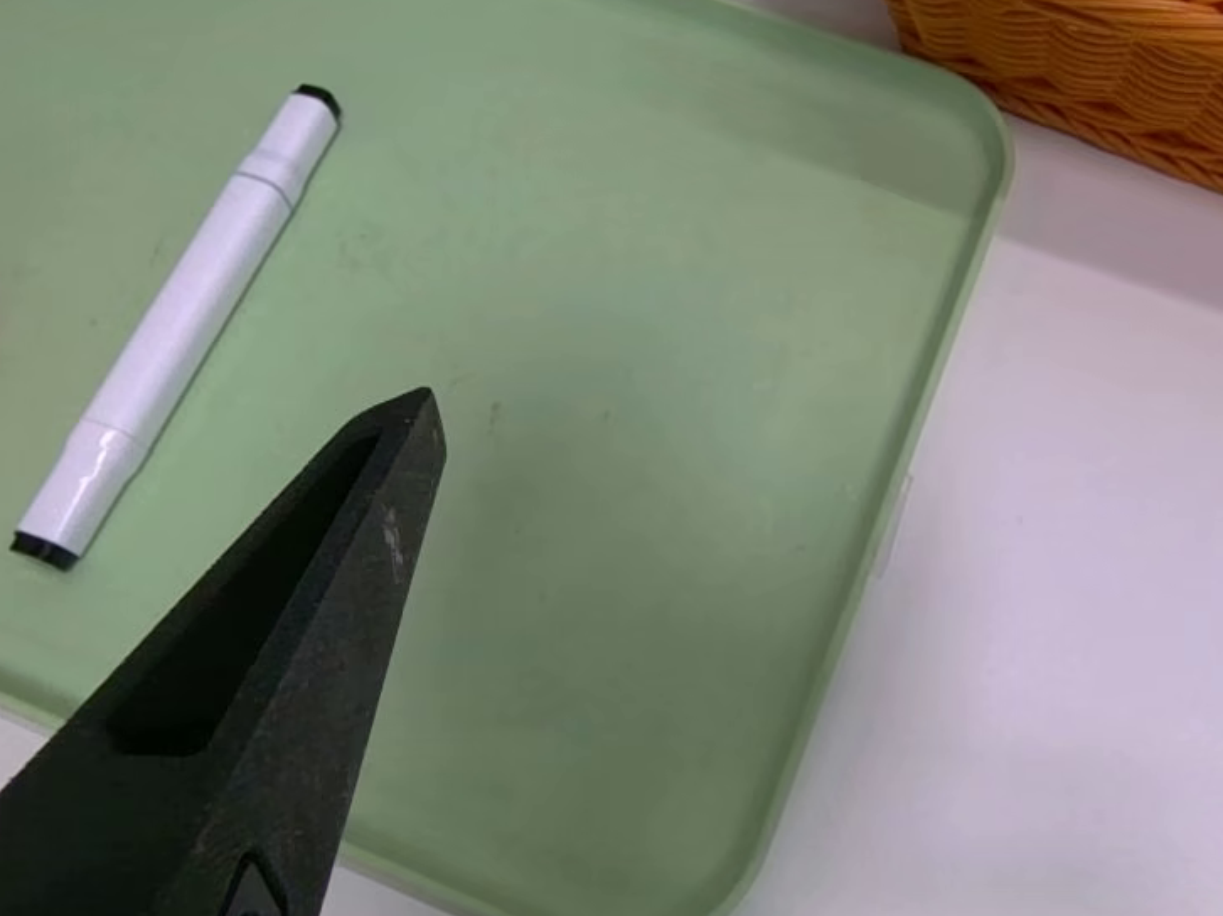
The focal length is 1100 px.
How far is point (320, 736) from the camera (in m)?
0.084
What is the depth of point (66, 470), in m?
0.268
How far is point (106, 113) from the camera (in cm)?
32.8
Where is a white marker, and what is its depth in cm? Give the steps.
Position in the image: (181, 325)
Edges: (38, 557), (327, 92)
Size in pixels = sqrt((327 - 38)^2 + (557 - 92)^2) = 547 px
Actual size: about 15.0 cm
Depth = focal length * actual size / size in pixels = 1100 * 15.0 / 547 = 30.2 cm
